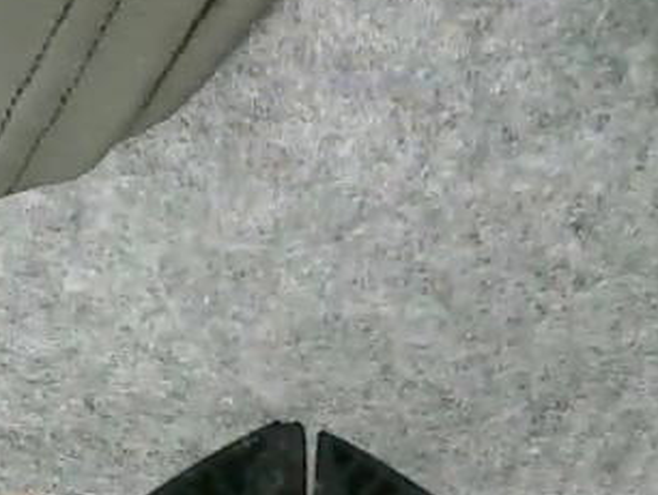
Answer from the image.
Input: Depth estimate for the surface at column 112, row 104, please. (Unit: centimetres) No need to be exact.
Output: Maybe 18 cm.
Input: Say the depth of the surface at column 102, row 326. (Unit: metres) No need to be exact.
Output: Depth: 0.21 m.
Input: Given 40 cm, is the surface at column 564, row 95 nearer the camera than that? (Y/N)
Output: Y
